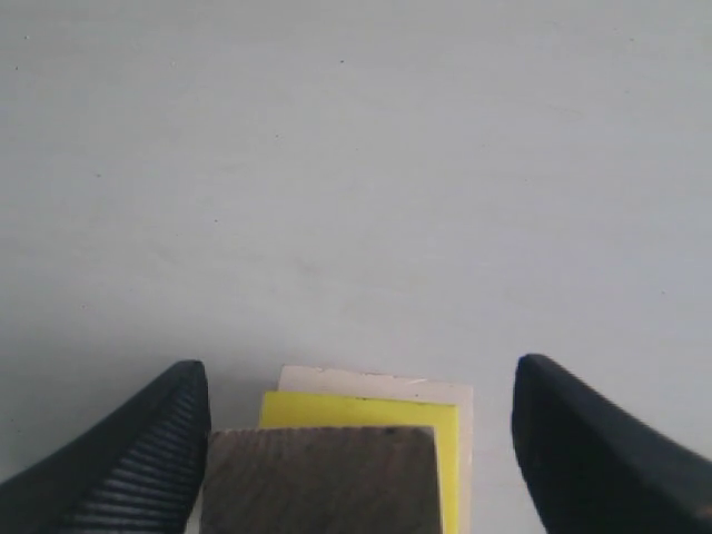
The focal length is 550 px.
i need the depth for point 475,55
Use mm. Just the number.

369

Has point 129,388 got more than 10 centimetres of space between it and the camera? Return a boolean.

True

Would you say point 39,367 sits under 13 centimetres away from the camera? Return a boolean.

False

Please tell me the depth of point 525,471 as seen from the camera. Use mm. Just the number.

113

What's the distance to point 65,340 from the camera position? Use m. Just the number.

0.332

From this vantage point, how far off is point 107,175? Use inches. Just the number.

14.5

